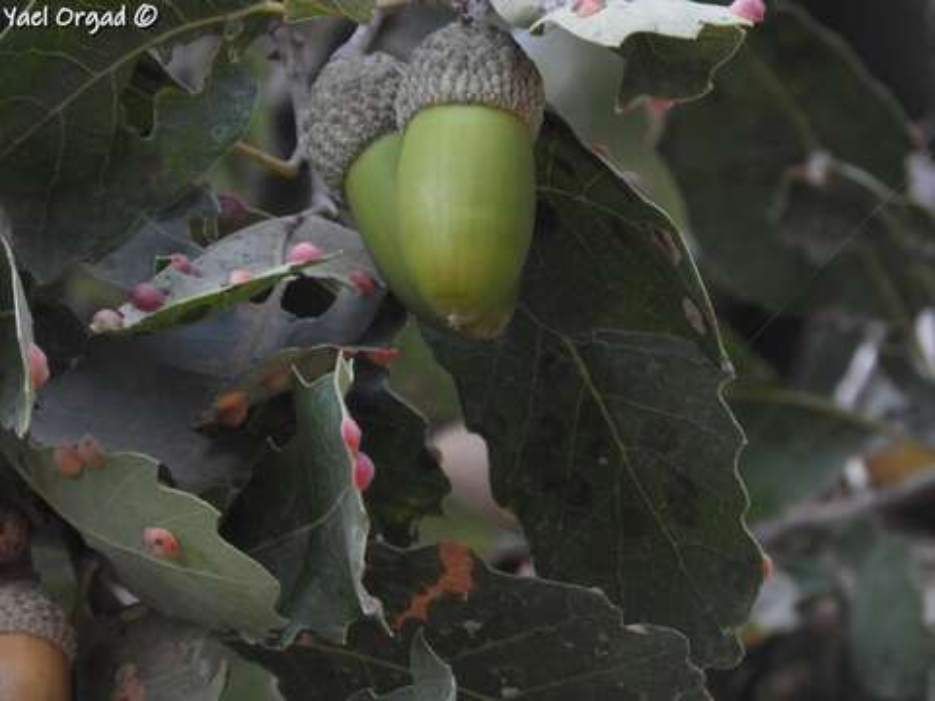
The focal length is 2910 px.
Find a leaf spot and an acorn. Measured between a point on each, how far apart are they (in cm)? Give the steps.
Leaf spot: at (445, 585), depth ≈ 29.3 cm
Acorn: at (466, 174), depth ≈ 28.1 cm
Gap across the image ≈ 4.1 cm
Depth gap = 29.3 − 28.1 = 1.2 cm
Distance = √(gap across the image² + depth gap²) = √(4.1² + 1.2²) = 4.3 cm
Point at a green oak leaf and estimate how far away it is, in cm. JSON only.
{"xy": [616, 409], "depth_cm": 30.6}
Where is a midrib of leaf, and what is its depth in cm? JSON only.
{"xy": [624, 454], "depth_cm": 30.5}
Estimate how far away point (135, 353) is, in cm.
29.0
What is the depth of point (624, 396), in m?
0.306
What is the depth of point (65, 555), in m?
0.289
